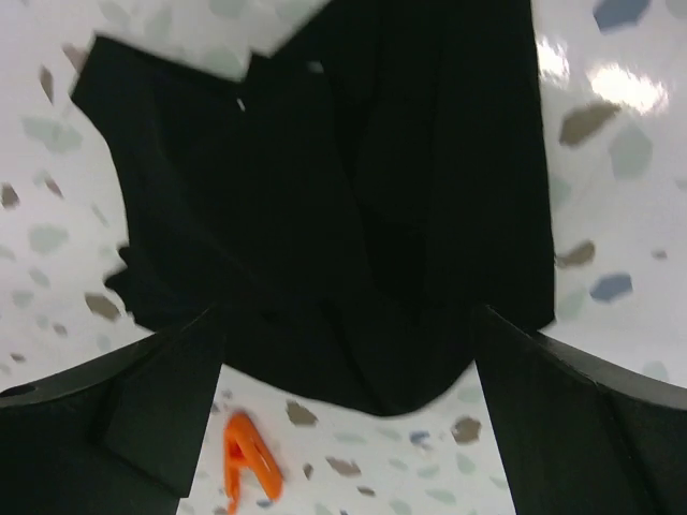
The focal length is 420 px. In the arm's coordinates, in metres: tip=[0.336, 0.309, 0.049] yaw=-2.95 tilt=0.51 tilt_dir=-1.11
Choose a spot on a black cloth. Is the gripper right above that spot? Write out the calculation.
Black cloth: at (349, 201)
Where the gripper would land: (357, 285)
Gap right in the image ≈ -0.003 m
Gap up in the image ≈ 0.035 m
Image right, in the arm's axes = (cos(yaw), sin(yaw)) = (cos(-2.95), sin(-2.95)) = (-0.982, -0.190)
Image up, in the arm's axes = (-sin(yaw), cos(yaw)) = (0.190, -0.982)
Move = gap right × image right + gap up × image up = -0.003 × (-0.982, -0.190) + 0.035 × (0.190, -0.982) = (0.010, -0.034) m
Target = tip + move = (0.336, 0.309) + (0.010, -0.034) = (0.346, 0.275) m
Length of the move = √(0.010² + (-0.034)²) = 0.035 m
Lined up (within 0.02 m)? 0.035 ≥ 0.02, so no
